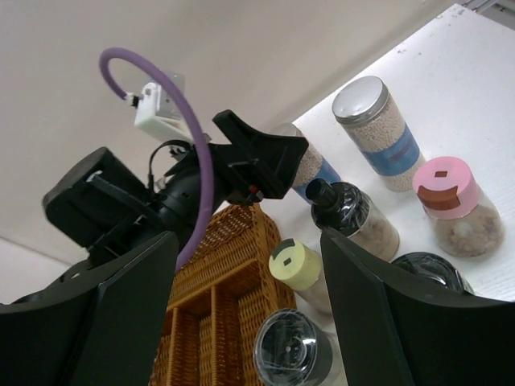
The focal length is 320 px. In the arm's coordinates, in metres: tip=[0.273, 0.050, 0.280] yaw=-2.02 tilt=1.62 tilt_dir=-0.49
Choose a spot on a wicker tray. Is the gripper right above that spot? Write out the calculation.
Wicker tray: pixel (226, 291)
Going straight down, the gripper lands at: (432, 361)
Error right in the image ≈ -0.239 m
Error up in the image ≈ 0.134 m
Image right, in the arm's axes = (cos(yaw), sin(yaw)) = (cos(-2.02), sin(-2.02)) = (-0.434, -0.901)
Image up, in the arm's axes = (-sin(yaw), cos(yaw)) = (0.901, -0.434)
Move = error right × image right + error up × image up = -0.239 × (-0.434, -0.901) + 0.134 × (0.901, -0.434) = (0.224, 0.157) m
New position = tip + move = (0.273, 0.050) + (0.224, 0.157) = (0.497, 0.207) m
Distance to move = √(0.224² + 0.157²) = 0.274 m
Lined up (within 0.02 m)? 0.274 ≥ 0.02, so no
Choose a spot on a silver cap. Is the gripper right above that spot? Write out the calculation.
Silver cap: pixel (362, 100)
Going straight down, the gripper lands at: (432, 361)
Error right in the image ≈ 0.056 m, after correcting for the viewing angle (in raw pixels, the point is left of the landing spot)
Error up in the image ≈ 0.204 m
Image right, in the arm's axes = (cos(yaw), sin(yaw)) = (cos(-2.02), sin(-2.02)) = (-0.434, -0.901)
Image up, in the arm's axes = (-sin(yaw), cos(yaw)) = (0.901, -0.434)
Move = error right × image right + error up × image up = 0.056 × (-0.434, -0.901) + 0.204 × (0.901, -0.434) = (0.160, -0.139) m
New position = tip + move = (0.273, 0.050) + (0.160, -0.139) = (0.433, -0.089) m
Distance to move = √(0.160² + (-0.139)²) = 0.212 m
Lined up (within 0.02 m)? 0.212 ≥ 0.02, so no
